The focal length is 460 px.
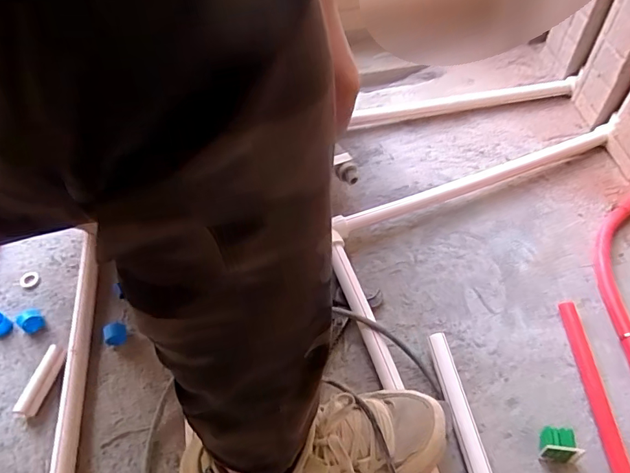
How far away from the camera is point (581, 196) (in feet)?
2.400

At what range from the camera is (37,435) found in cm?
57.6

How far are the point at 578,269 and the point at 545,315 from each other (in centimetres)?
9.3

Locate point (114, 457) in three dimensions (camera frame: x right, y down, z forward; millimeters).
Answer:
(-244, 271, 554)

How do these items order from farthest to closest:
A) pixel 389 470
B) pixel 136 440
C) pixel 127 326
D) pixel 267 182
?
pixel 127 326, pixel 136 440, pixel 389 470, pixel 267 182

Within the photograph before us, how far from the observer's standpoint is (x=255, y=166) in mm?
197

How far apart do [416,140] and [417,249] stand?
237mm

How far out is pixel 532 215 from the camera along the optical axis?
2.372 ft

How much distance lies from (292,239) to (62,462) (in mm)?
496

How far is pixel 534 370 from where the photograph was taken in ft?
1.875

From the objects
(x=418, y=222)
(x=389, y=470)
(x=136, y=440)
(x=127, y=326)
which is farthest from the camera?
(x=418, y=222)

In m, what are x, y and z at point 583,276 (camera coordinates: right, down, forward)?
(0.386, 0.058, 0.643)

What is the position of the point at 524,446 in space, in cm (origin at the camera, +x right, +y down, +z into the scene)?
(25.0, 24.9, 52.1)

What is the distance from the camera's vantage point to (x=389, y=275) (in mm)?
673

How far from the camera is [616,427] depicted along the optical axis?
0.517 metres

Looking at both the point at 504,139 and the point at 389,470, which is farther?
the point at 504,139

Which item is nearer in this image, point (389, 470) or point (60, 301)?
point (389, 470)

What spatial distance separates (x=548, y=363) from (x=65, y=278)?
2.336 ft

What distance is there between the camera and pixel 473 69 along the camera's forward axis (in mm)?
972

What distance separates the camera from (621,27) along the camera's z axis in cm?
70.5

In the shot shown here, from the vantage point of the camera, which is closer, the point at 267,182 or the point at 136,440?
the point at 267,182

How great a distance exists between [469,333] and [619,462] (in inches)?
8.58

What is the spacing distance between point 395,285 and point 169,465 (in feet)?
1.237
